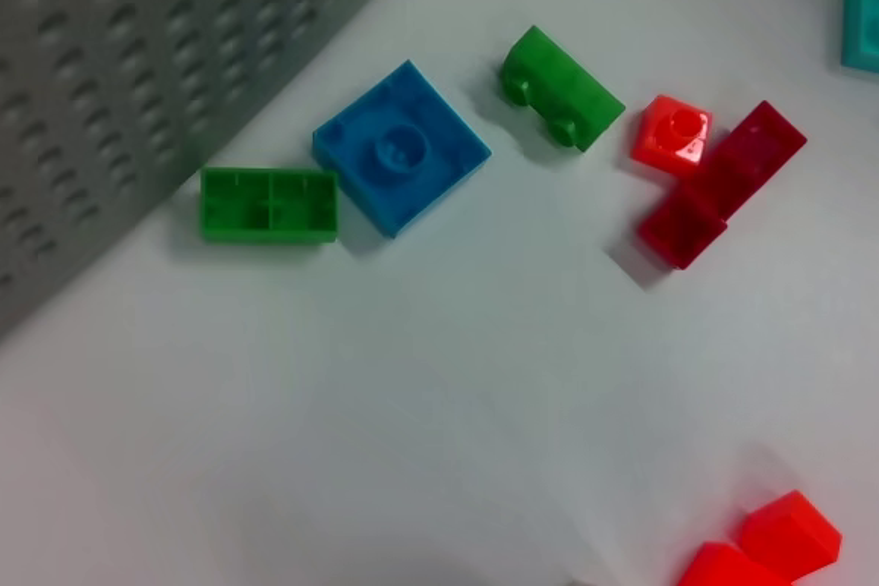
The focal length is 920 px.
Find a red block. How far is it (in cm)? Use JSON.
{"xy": [785, 535], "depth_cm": 21.6}
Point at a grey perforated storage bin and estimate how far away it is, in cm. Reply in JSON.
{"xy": [111, 50], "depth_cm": 14.4}
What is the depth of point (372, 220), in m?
0.231
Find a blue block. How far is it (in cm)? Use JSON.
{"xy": [401, 148], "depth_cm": 23.0}
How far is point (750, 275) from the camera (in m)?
0.246
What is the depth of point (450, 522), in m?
0.219
